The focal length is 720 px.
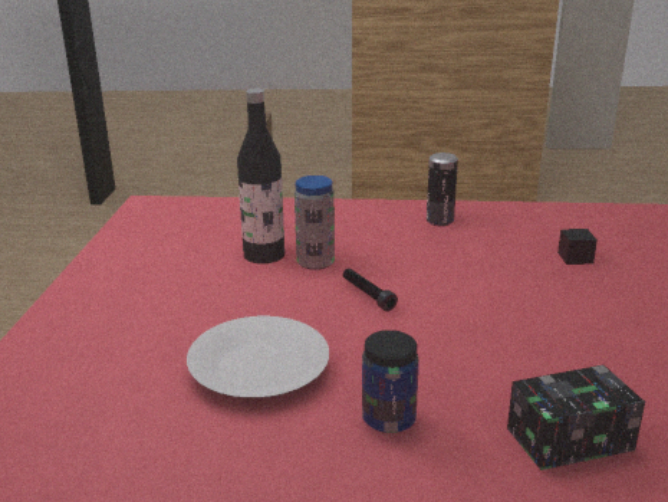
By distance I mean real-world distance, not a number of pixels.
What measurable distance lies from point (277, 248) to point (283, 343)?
10.89 inches

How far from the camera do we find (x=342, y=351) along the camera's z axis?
3.359ft

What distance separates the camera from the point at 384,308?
1.113 m

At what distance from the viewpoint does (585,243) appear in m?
1.245

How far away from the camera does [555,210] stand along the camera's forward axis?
1473 millimetres

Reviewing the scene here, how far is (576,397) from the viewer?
0.822 m

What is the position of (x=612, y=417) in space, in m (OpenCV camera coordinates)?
(0.300, 0.181, 0.814)

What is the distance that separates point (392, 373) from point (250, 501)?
0.210 meters

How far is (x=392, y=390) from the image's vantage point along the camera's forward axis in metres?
0.835

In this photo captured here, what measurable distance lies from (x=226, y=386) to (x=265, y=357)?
85mm

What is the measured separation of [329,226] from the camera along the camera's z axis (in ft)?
4.002

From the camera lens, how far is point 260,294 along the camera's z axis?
1.173 metres

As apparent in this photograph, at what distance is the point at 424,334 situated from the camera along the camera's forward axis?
3.493ft

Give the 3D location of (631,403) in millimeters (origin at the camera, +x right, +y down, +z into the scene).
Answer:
(320, 165, 814)

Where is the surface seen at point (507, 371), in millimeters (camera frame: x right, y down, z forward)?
(229, 160, 983)

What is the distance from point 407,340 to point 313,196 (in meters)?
0.406
